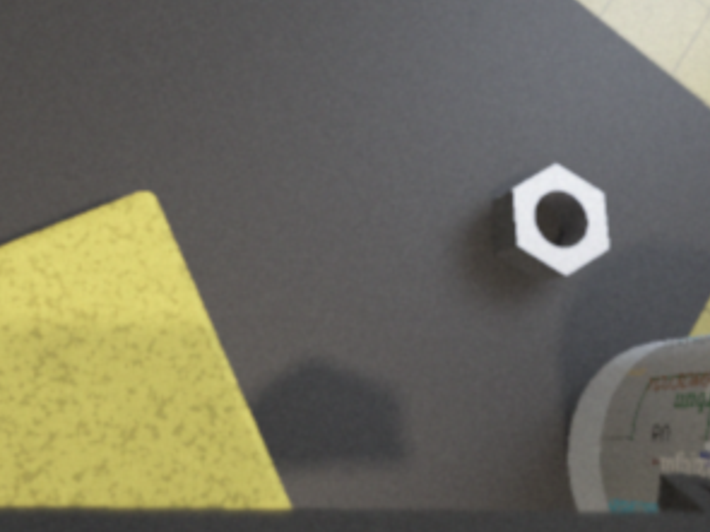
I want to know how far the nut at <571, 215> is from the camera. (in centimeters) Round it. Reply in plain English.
The distance from the camera to the nut at <571, 215> is 28cm.
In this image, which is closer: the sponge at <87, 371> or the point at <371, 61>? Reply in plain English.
Of the sponge at <87, 371> and the point at <371, 61>, the lower depth value goes to the sponge at <87, 371>.
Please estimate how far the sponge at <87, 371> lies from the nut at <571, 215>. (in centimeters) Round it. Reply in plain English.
distance from the sponge at <87, 371> to the nut at <571, 215> is roughly 14cm
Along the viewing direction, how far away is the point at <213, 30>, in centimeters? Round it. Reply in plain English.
The estimated depth of the point at <213, 30> from the camera is 26cm.
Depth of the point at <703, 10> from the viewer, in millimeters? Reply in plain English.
The distance from the camera to the point at <703, 10> is 316mm.
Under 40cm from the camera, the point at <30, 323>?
Yes.
